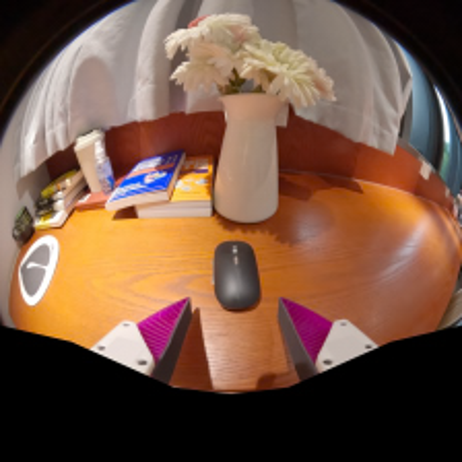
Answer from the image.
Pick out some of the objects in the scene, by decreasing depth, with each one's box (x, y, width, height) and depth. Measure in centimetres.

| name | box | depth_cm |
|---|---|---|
| red book | [74, 177, 50, 33] | 35.1 |
| yellow book | [136, 157, 78, 62] | 33.1 |
| blue book | [105, 151, 81, 59] | 32.9 |
| clear plastic bottle | [95, 140, 21, 54] | 31.0 |
| white vase | [214, 93, 69, 130] | 28.3 |
| black computer mouse | [214, 241, 46, 68] | 22.5 |

